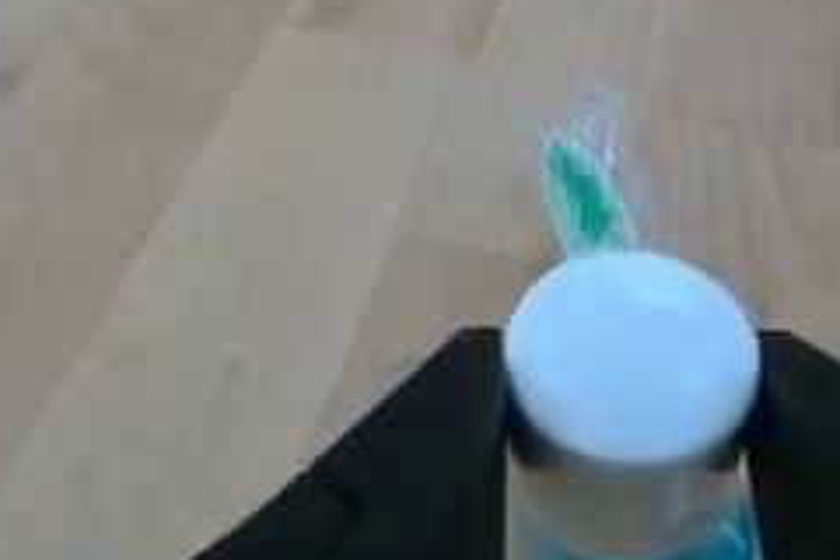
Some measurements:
How much length does the white cap at pixel (631, 348) have? I need it in cm. Tell me briefly.
Roughly 2.7 centimeters.

How far should the jaws open to grab the white cap at pixel (631, 348)? I need it in cm. Tell me briefly.
Around 1.9 centimeters across.

Need depth of the white cap at pixel (631, 348) from the camera. I need it in cm. Answer in a sentence.
That's 9.7 centimeters.

